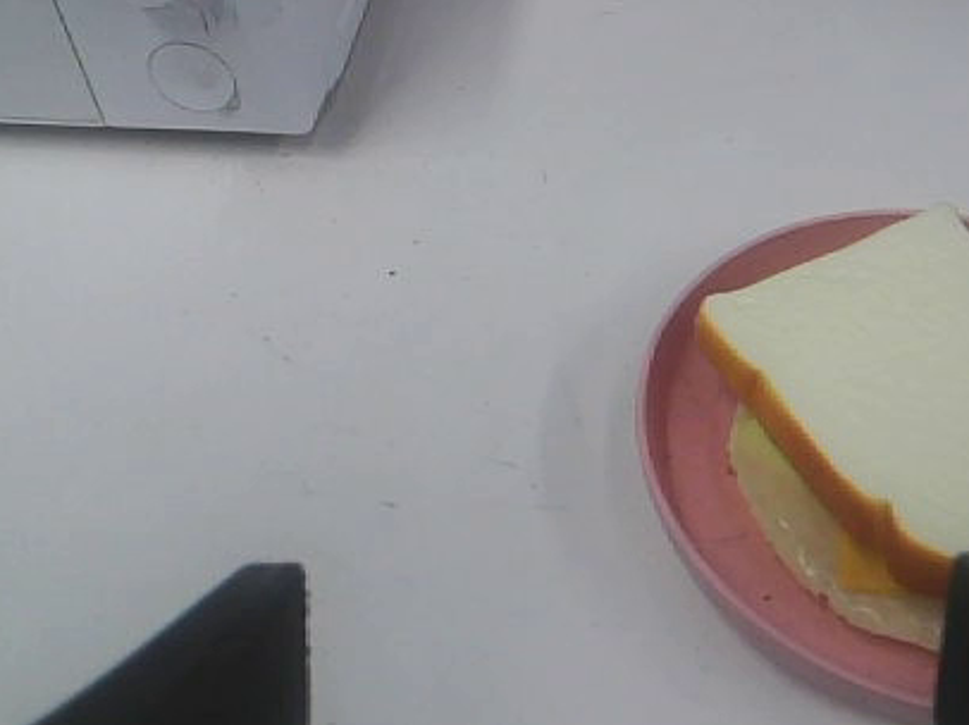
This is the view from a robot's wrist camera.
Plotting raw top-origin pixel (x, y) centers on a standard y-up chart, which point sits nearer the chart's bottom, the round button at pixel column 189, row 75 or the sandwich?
The round button

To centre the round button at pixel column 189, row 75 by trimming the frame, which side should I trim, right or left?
Right

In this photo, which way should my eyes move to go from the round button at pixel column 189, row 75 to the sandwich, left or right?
Right

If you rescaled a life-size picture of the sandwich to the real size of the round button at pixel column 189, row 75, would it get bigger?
No

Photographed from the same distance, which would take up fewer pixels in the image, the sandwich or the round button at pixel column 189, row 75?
The round button

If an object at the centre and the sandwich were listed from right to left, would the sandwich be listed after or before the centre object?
Before

